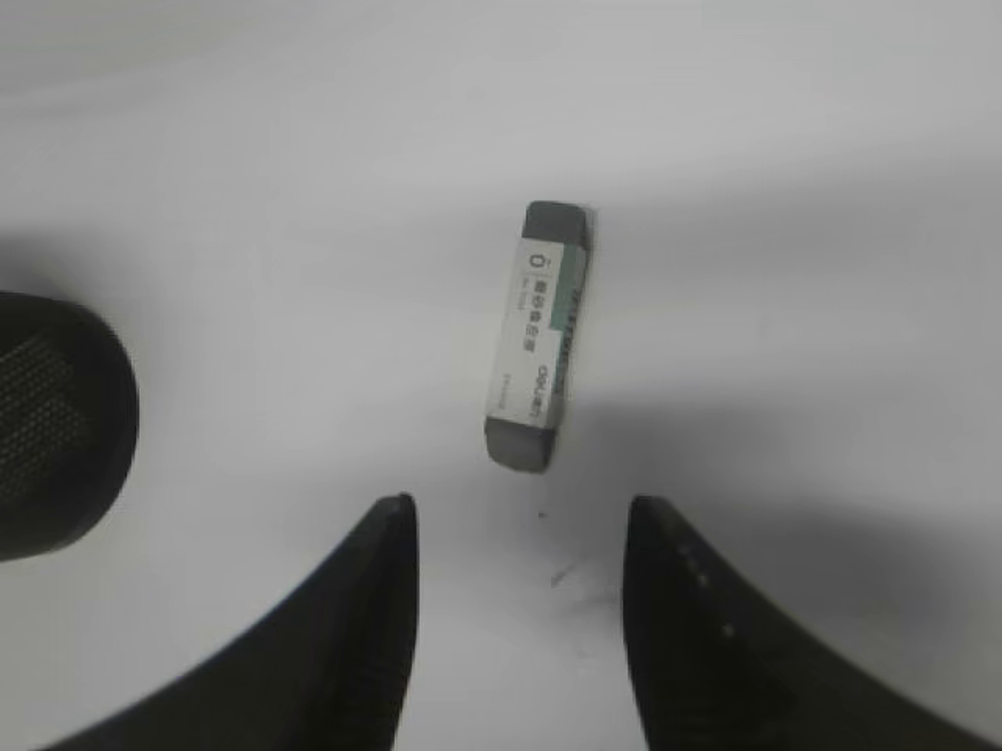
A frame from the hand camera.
<question>I'd like the real length of the eraser seen at 526,399, please.</question>
<answer>Estimated 0.066 m.</answer>
<question>Would you mind estimating how wide the eraser seen at 526,399 is?</question>
<answer>0.017 m or so.</answer>
